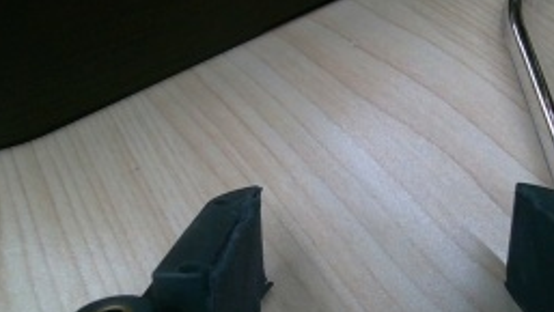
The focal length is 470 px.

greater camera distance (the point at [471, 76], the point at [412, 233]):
The point at [471, 76].
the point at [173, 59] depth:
14.2 cm.
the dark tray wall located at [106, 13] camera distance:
12.2 cm.
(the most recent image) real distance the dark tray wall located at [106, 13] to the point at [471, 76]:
9.9 cm.
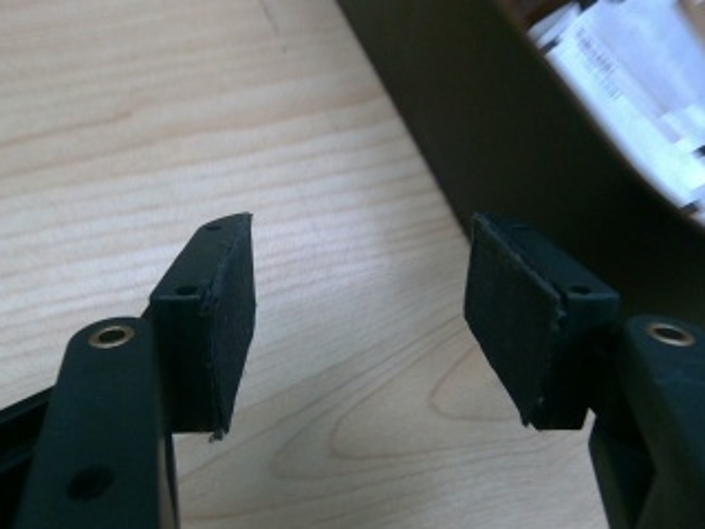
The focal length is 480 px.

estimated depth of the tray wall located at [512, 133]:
12.3 cm.
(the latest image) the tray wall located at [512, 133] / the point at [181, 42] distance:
13.7 cm.
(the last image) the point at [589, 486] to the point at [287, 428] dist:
8.1 cm.
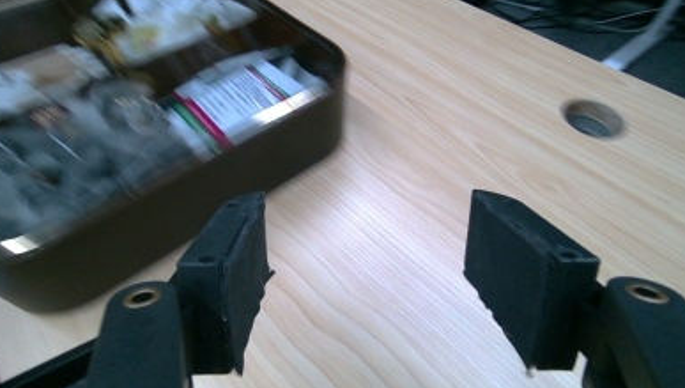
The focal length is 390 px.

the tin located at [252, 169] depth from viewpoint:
23.7 cm.
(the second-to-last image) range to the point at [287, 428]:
12.4 cm.
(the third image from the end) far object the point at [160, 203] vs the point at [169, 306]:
The point at [160, 203].
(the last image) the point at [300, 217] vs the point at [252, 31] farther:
The point at [252, 31].
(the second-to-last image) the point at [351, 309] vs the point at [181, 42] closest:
The point at [351, 309].
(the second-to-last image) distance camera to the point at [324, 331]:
13.8 cm.
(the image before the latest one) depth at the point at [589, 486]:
12.8 cm.
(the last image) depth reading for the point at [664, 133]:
31.8 cm.
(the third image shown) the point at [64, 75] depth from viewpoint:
25.9 cm.
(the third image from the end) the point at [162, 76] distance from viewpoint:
14.4 cm.
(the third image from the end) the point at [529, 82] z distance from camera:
12.8 cm.
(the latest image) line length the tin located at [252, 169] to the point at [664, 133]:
33.1 cm.
